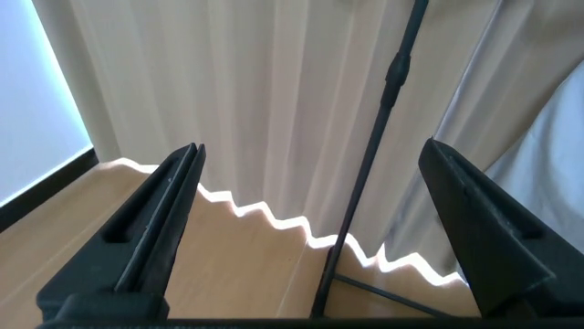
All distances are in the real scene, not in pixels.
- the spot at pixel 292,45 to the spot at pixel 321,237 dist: 76.1 centimeters
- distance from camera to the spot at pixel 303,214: 126.1 centimeters
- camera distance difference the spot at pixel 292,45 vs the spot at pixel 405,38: 32.2 centimeters
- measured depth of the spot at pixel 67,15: 102.5 centimeters
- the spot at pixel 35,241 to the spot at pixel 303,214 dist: 110.4 centimeters
